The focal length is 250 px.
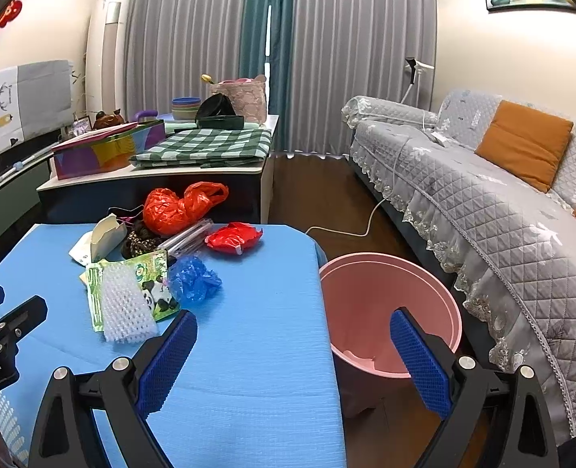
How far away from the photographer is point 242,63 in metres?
1.72

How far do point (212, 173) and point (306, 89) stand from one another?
1.93 metres

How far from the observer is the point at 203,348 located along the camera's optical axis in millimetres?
225

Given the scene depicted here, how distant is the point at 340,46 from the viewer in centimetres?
166.6

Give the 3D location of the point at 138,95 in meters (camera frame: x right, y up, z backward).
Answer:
(-1.433, 1.341, -1.779)

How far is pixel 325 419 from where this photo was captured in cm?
16.8

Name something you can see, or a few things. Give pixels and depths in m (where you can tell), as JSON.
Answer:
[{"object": "foam net", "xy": [125, 307]}, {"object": "grey sofa", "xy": [494, 206], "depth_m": 0.424}, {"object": "pink bin", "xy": [389, 304], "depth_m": 0.454}]

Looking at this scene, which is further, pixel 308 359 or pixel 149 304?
pixel 149 304

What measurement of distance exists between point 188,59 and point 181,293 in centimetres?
229.7

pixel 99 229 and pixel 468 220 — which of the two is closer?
pixel 99 229

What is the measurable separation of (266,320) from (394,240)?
2.875ft

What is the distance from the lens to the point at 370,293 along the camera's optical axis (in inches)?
18.12

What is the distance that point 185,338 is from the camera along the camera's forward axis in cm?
9.4

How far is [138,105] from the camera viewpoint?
1.83 metres

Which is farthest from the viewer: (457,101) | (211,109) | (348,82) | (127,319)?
(348,82)

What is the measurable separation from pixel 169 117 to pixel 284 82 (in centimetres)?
137.8

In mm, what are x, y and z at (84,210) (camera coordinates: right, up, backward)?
(-447, 58, -407)

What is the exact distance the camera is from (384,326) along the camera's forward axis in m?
0.48
